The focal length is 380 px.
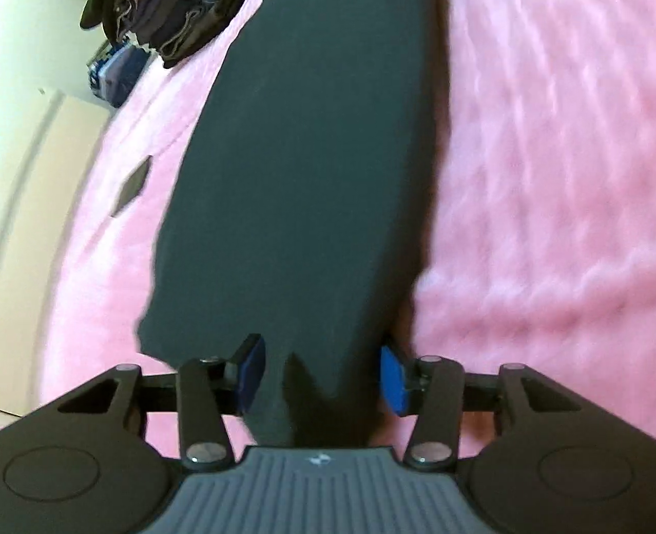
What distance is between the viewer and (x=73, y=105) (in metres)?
1.510

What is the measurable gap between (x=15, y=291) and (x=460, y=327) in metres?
1.891

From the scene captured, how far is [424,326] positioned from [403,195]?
5.6 centimetres

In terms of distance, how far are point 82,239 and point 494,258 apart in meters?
1.226

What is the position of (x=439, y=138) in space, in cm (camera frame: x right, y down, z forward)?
(5.2, -6.0, 16.6)

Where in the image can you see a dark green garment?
(306, 180)

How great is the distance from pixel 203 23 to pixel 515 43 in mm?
635

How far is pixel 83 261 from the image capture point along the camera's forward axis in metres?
0.895

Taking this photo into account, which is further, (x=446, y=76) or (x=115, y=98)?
(x=115, y=98)

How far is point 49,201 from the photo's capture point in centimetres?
145.0

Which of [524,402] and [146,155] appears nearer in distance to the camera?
[524,402]

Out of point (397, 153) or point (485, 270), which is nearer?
point (485, 270)

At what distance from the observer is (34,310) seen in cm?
136.1

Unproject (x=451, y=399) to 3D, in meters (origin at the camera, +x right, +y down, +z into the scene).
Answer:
(0.029, 0.031, 0.082)

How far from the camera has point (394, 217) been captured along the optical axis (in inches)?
6.25

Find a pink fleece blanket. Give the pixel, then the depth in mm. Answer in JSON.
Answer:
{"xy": [558, 154], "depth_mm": 123}

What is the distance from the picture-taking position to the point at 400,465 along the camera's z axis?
0.059 m

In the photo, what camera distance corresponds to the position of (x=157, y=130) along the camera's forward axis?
637mm

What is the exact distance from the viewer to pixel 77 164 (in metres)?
1.548
